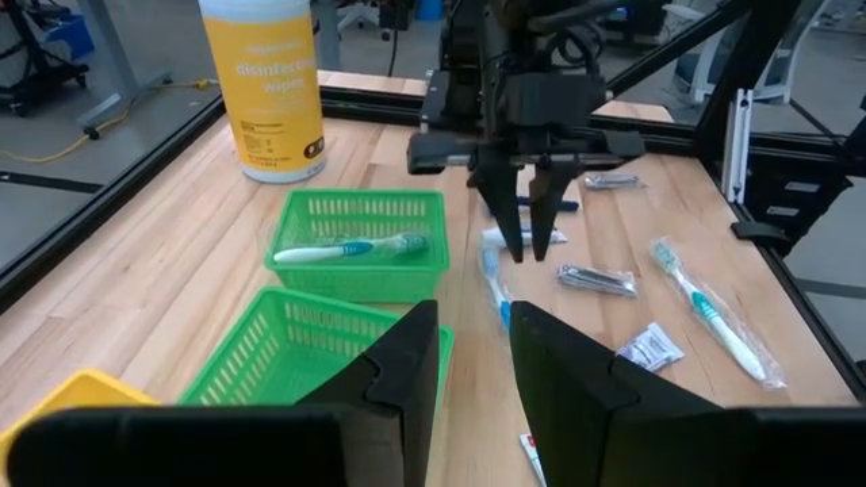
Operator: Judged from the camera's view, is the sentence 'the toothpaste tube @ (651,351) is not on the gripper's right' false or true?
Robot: false
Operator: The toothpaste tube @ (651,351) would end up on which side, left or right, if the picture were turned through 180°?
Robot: left
